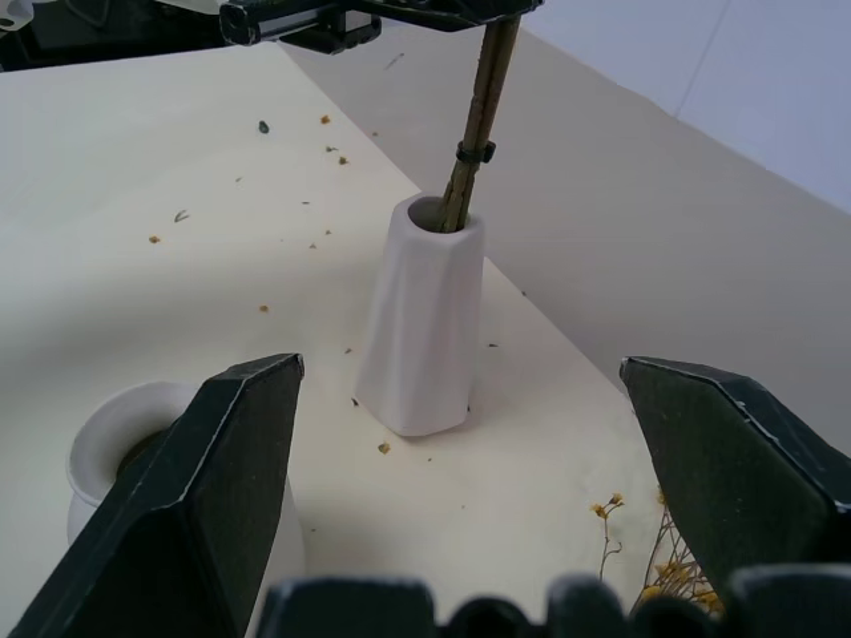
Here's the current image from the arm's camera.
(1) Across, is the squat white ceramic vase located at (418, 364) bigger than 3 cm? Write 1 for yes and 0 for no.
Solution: 1
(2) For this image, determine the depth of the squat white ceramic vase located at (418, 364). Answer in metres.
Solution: 0.285
